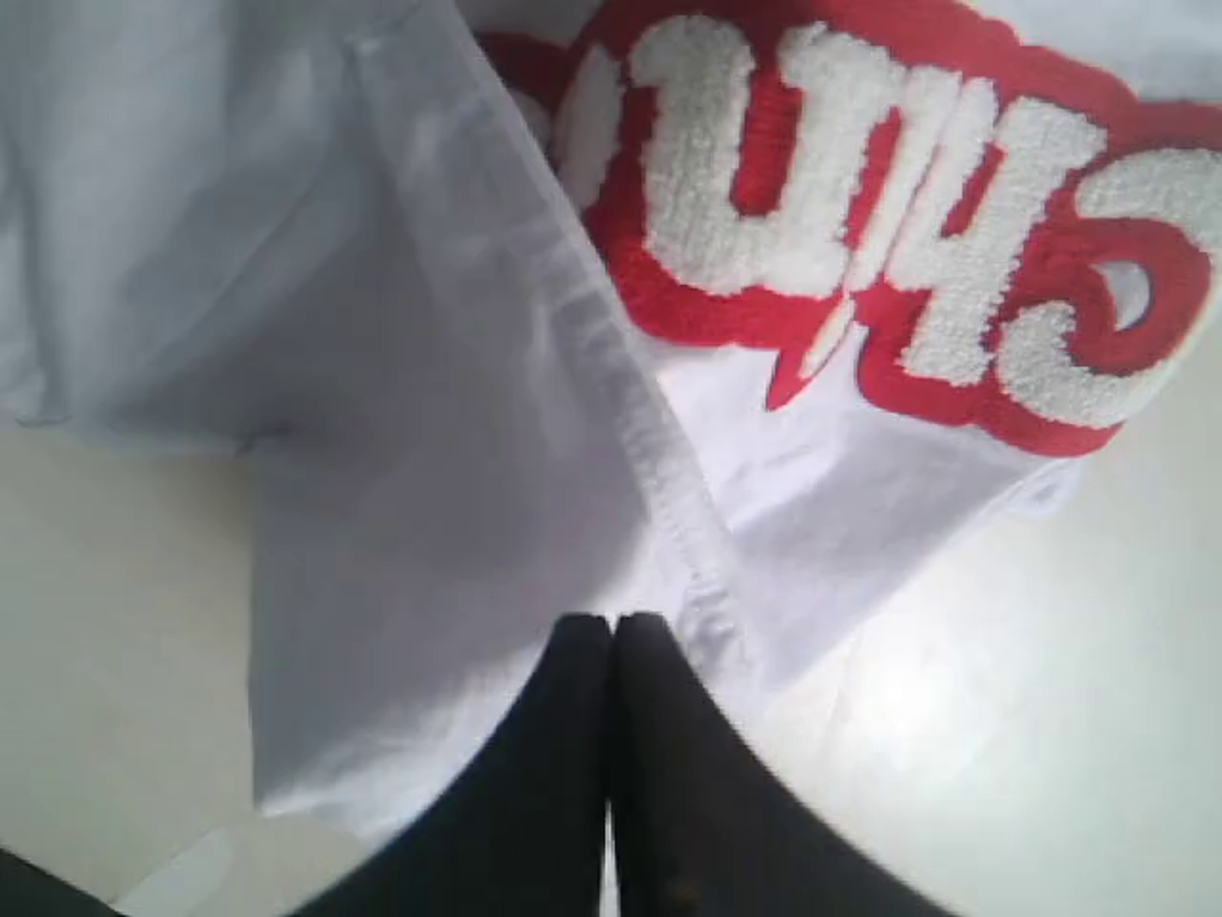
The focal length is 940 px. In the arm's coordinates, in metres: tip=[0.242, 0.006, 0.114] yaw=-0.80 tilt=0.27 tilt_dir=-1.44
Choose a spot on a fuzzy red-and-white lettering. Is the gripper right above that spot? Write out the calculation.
Fuzzy red-and-white lettering: at (898, 213)
Spot straight below the gripper: (542, 472)
Gap right in the image ~ 0.077 m
Gap up in the image ~ 0.032 m
Image right, in the arm's axes = (cos(yaw), sin(yaw)) = (cos(-0.80), sin(-0.80)) = (0.697, -0.717)
Image up, in the arm's axes = (-sin(yaw), cos(yaw)) = (0.717, 0.697)
Move = gap right * image right + gap up * image up = 0.077 * (0.697, -0.717) + 0.032 * (0.717, 0.697) = (0.077, -0.033) m
New position = tip + move = (0.242, 0.006) + (0.077, -0.033) = (0.319, -0.027) m
Distance to move = sqrt(0.077**2 + (-0.033)**2) = 0.084 m
Lined up (within 0.02 m)? 0.084 >= 0.02, so no
